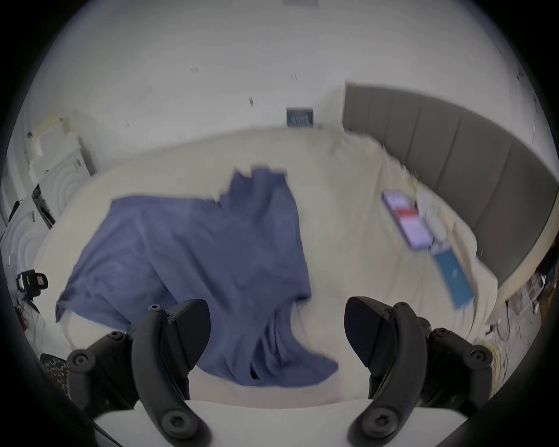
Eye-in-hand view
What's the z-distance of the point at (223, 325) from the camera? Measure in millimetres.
191 millimetres
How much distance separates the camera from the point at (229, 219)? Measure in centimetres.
31.9 centimetres
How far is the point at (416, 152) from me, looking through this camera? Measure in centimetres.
39.0 centimetres
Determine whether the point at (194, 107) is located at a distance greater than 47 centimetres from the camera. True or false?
True
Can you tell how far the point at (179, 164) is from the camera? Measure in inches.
22.0 inches
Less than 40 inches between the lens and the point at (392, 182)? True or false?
True
